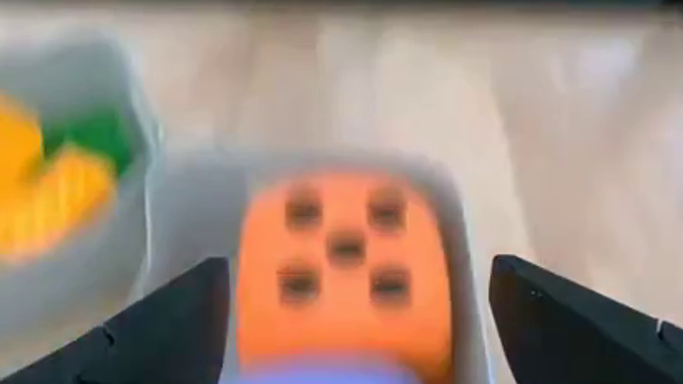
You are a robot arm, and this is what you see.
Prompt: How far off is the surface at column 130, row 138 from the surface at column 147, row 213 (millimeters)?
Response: 93 millimeters

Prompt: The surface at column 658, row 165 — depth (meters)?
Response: 0.366 meters

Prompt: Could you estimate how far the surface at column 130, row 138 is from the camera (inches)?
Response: 12.3 inches

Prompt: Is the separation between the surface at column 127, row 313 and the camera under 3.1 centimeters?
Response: no

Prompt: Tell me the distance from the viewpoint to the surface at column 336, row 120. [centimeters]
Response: 39.1 centimeters

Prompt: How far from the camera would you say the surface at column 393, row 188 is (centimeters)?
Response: 22.8 centimeters

